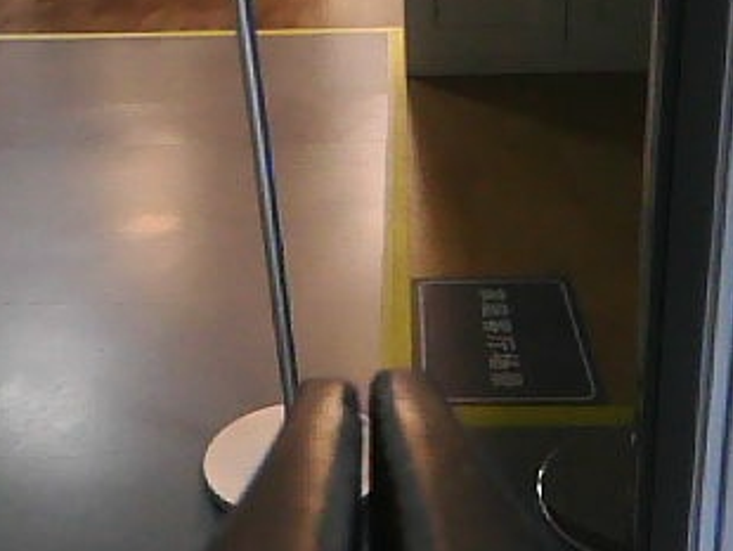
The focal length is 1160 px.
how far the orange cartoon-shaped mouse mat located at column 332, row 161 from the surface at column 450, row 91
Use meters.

Orange cartoon-shaped mouse mat not found.

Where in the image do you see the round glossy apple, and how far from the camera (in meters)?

Not in view.

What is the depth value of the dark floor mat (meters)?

2.04 m.

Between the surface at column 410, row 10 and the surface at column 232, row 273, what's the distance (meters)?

1.35 m.

